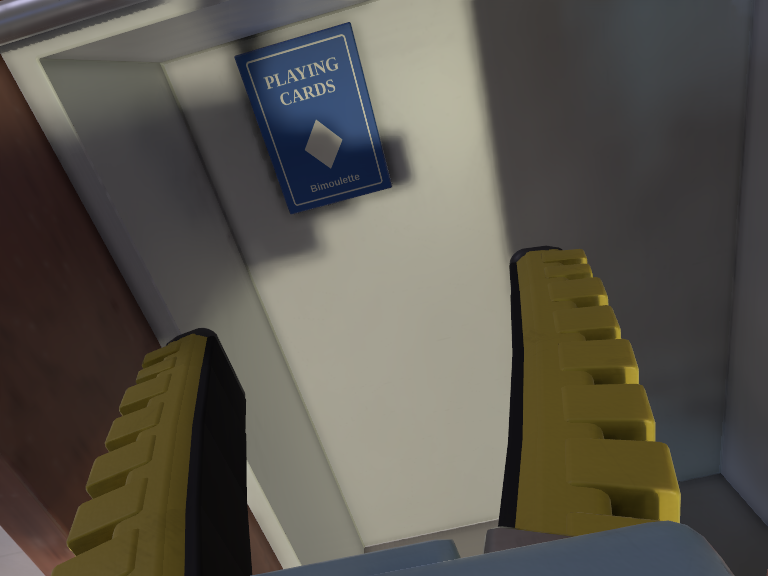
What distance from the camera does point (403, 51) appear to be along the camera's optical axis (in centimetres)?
27.3

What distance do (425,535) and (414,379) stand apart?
0.182 meters

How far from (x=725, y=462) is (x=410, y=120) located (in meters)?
0.407

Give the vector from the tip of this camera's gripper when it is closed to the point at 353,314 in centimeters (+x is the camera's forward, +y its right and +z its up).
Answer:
(20.5, -1.8, -0.5)

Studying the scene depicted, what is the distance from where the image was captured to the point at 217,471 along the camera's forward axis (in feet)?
0.316

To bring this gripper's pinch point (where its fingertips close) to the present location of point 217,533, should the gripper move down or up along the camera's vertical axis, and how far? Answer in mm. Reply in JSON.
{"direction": "down", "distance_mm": 29}

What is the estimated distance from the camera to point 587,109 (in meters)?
0.290

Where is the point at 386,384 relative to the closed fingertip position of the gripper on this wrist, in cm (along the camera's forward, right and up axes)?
(23.3, 0.6, -6.3)

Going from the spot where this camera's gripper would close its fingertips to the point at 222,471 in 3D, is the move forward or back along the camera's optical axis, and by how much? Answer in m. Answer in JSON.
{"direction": "back", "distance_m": 0.040}

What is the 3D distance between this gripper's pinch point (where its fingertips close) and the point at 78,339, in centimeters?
11.2

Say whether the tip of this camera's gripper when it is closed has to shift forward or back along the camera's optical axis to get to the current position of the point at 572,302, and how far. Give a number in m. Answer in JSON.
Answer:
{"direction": "back", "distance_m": 0.038}

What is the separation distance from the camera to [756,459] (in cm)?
37.1

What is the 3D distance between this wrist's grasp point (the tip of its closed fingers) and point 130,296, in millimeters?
129

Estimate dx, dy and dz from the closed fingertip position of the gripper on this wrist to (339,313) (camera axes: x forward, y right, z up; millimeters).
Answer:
(205, -28, -5)

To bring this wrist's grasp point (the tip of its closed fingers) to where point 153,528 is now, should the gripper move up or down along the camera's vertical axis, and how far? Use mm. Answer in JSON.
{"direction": "down", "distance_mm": 24}

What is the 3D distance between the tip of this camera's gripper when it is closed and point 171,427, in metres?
0.060

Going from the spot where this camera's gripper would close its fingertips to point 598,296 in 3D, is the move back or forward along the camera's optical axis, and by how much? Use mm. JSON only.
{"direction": "back", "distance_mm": 40}

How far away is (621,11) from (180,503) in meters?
0.321

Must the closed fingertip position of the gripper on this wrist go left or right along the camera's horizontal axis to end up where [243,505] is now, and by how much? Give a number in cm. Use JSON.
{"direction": "left", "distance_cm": 2.7}

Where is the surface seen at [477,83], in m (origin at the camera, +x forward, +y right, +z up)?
(0.281, 0.056, 0.123)
